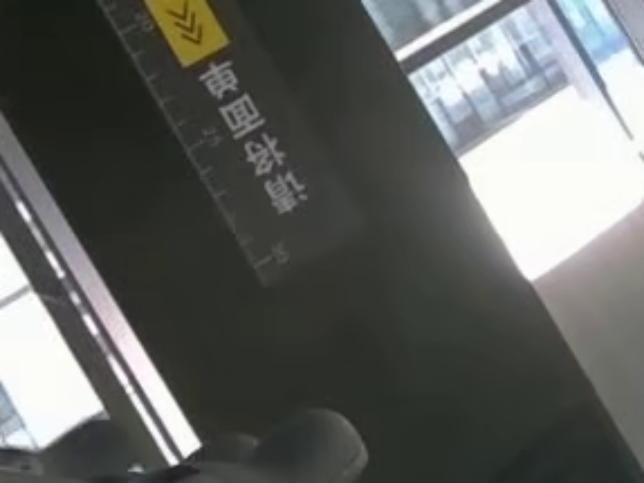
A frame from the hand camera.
distance camera the surface at x=46, y=315
A rough figure will do.
Answer:
294 cm
Depth reading at the post located at x=238, y=223? A rough figure will do.
Answer:
36 cm
Please tell me whether the surface at x=50, y=401 or the surface at x=259, y=241 is farther from the camera.
Answer:
the surface at x=50, y=401
Based on this photo, what's the distance between the post located at x=238, y=223 and the surface at x=281, y=320? A rough figure will do.
Answer:
4 cm
